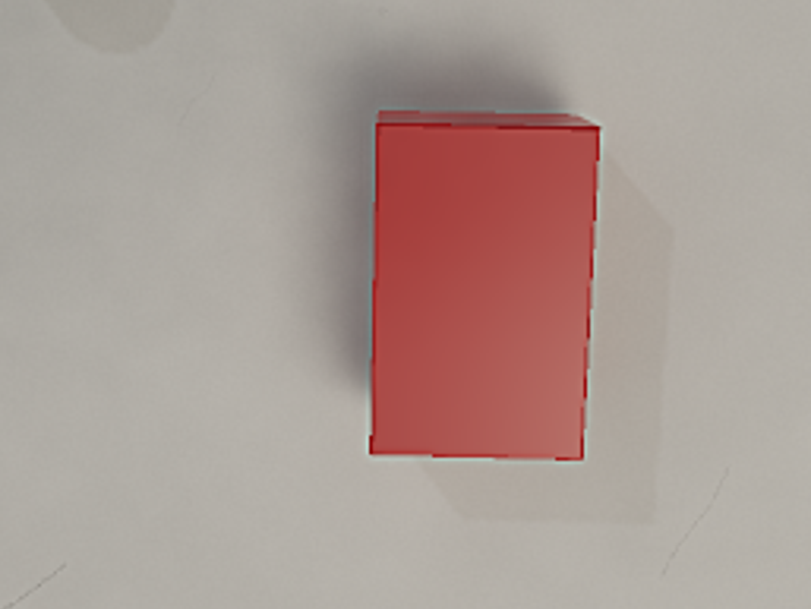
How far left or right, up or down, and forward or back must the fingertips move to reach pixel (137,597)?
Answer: left by 4.8 centimetres / down by 11.3 centimetres / forward by 10.9 centimetres
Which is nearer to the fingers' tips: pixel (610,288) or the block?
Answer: the block
